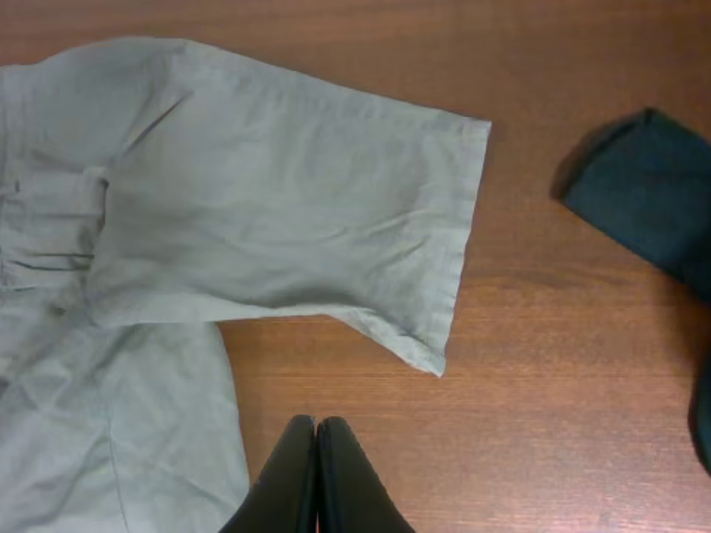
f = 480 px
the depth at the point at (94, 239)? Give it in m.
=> 0.424 m
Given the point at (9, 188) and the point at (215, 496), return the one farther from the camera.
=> The point at (9, 188)
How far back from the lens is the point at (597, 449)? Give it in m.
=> 0.379 m
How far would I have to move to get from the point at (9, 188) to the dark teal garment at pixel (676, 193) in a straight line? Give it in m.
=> 0.610 m
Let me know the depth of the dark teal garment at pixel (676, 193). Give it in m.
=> 0.419 m
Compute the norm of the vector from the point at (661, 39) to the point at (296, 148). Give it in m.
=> 0.375 m
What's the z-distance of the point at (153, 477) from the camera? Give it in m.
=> 0.340 m
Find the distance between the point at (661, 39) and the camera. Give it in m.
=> 0.494 m
